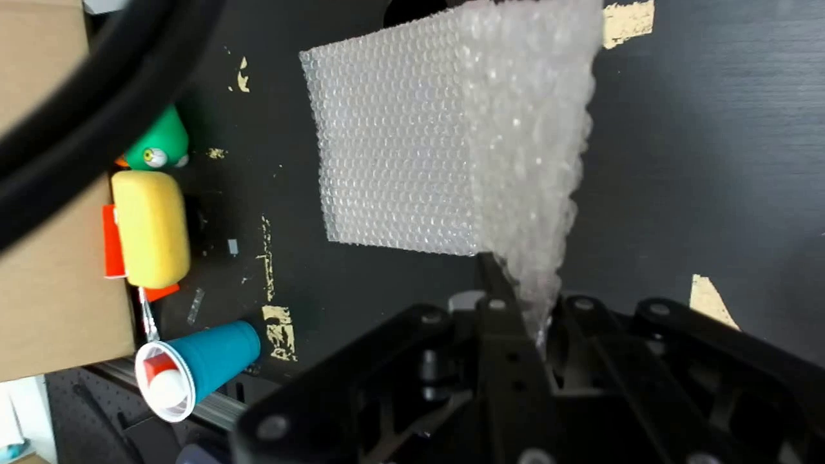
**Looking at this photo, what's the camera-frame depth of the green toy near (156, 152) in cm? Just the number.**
59.0

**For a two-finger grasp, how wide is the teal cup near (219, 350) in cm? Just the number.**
7.0

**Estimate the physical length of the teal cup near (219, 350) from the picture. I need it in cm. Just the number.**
9.8

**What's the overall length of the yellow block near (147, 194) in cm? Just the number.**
14.9

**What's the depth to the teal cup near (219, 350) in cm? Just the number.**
59.6

